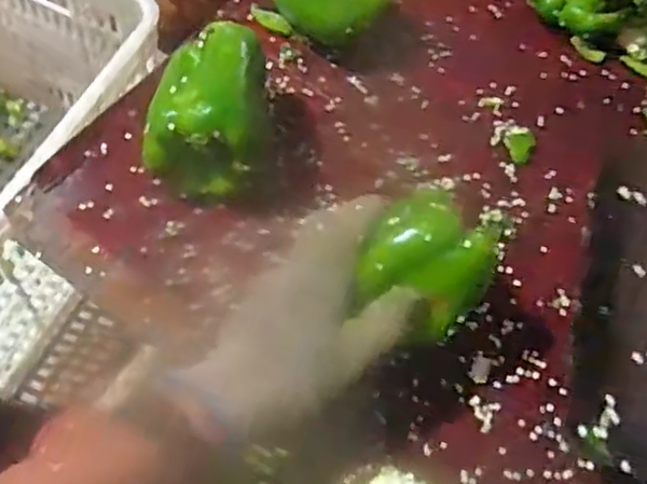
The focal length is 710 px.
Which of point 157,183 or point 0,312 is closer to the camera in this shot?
point 157,183

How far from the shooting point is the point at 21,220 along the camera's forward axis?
19.14 inches

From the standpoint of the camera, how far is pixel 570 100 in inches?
23.66

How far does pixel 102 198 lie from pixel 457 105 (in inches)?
11.50

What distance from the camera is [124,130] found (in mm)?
530

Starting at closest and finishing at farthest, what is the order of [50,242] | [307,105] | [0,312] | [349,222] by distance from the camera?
[349,222], [50,242], [307,105], [0,312]

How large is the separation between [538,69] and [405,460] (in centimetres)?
34.9

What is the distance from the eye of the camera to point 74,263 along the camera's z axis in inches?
18.86

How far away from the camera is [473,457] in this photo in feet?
1.50

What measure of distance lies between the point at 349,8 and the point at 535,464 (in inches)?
14.29

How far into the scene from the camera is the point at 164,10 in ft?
2.87

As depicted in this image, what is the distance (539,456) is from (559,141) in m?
0.25

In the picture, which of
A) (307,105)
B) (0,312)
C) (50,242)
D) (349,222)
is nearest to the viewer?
(349,222)

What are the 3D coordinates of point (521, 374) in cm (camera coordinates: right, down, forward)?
(13.2, 8.9, 48.6)

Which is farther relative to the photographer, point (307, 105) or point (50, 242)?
point (307, 105)

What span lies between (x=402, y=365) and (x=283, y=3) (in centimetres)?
30.3

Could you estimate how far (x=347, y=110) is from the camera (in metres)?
0.57

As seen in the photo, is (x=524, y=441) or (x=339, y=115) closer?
(x=524, y=441)

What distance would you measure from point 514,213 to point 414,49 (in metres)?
0.17

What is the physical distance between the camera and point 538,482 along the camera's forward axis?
0.46m

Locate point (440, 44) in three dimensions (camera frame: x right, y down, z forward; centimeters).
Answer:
(9.9, -16.9, 61.3)

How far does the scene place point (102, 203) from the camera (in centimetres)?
50.1

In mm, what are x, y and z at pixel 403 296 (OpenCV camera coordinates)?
(45, 31, 405)
